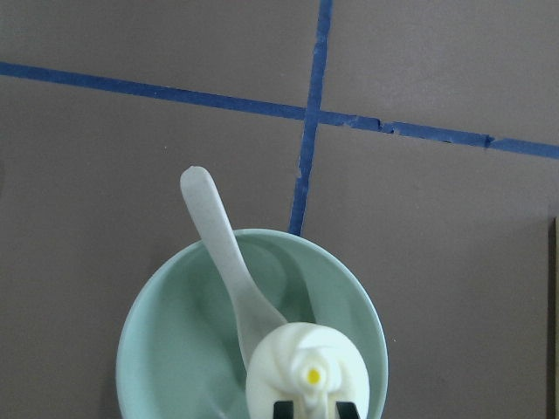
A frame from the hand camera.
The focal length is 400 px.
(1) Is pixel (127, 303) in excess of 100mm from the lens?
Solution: yes
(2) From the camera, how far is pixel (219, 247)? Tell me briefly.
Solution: Pixel (219, 247) is at a depth of 228mm.
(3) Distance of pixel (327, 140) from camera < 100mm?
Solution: no
